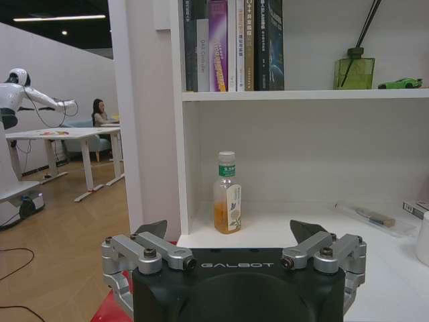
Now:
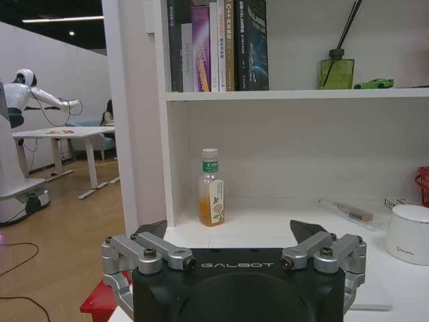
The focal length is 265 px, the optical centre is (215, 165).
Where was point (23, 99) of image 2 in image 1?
[16, 99]
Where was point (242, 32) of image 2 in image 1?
[262, 29]
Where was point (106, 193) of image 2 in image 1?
[102, 196]
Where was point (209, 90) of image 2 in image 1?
[226, 90]
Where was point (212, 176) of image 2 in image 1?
[228, 181]
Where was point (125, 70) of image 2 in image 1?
[132, 69]
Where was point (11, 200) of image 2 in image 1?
[4, 203]
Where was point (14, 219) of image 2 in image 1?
[7, 223]
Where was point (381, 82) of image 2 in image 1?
[408, 81]
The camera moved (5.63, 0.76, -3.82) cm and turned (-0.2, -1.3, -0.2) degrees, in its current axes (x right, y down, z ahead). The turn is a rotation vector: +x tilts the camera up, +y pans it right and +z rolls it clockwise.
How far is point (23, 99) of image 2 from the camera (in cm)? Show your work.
In image 1: (16, 99)
Lens distortion: small
Without the rotation = (16, 99) rotated by (0.2, 1.3, 0.2) degrees = (25, 98)
Shift in x = 25 - 23 = 2 px, too small to triangulate
Estimated depth ≈ 255.6 cm
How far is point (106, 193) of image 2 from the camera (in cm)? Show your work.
In image 1: (102, 196)
Lens distortion: small
Without the rotation = (102, 196) rotated by (0.2, 1.3, 0.2) degrees = (109, 194)
Shift in x = 109 - 106 = 3 px, too small to triangulate
Estimated depth ≈ 323.6 cm
